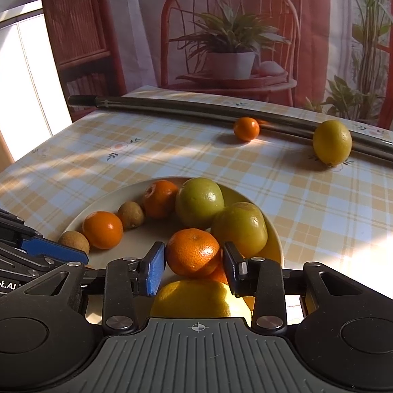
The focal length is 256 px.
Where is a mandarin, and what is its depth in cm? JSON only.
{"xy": [193, 251], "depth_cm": 13.8}
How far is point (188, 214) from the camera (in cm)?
21.8
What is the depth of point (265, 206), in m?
0.27
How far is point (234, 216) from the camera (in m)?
0.20
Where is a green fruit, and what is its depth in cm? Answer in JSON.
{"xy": [239, 227], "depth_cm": 19.0}
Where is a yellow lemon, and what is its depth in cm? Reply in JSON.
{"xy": [193, 297], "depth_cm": 12.0}
